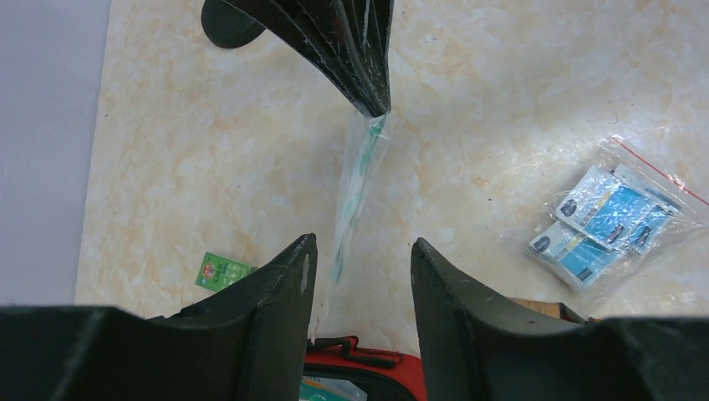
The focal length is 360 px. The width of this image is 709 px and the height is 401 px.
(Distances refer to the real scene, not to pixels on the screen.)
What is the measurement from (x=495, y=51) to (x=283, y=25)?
0.264 metres

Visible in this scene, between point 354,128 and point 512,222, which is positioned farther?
point 354,128

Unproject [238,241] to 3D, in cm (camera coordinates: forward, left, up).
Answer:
(38.5, 13.0, -4.3)

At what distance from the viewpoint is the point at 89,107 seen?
20.20 inches

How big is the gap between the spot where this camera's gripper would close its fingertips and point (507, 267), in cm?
19.1

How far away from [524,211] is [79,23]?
2.140ft

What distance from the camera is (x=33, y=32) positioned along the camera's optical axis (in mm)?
463

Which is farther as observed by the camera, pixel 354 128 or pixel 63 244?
pixel 63 244

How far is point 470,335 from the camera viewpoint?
0.224ft

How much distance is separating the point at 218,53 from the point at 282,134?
0.547 feet

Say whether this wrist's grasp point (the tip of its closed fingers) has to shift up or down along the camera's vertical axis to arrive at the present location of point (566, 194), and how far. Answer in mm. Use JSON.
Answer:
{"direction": "up", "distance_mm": 24}

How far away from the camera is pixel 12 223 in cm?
40.1

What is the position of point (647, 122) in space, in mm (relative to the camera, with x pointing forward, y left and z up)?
(286, -230, 63)

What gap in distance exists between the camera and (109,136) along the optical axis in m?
0.498

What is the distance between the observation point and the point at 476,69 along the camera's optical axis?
34.5 cm

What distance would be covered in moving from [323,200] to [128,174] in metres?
0.287

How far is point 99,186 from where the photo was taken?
18.84 inches

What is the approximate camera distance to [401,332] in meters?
0.308

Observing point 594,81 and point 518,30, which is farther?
point 518,30

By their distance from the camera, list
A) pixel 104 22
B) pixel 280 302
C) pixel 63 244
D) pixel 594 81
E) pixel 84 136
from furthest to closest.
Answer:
pixel 104 22 → pixel 84 136 → pixel 63 244 → pixel 594 81 → pixel 280 302

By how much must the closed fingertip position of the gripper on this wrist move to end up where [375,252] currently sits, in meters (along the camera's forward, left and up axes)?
(0.184, -0.014, -0.029)

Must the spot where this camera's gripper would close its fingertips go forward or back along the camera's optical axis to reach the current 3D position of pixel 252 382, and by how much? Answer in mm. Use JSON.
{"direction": "back", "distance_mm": 82}

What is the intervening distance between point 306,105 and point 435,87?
0.141 meters

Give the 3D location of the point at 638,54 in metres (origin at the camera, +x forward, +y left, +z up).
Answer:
(0.301, -0.234, 0.123)

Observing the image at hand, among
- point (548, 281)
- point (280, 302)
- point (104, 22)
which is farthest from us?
point (104, 22)

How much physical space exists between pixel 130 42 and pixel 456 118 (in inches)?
19.94

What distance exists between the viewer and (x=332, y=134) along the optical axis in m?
0.380
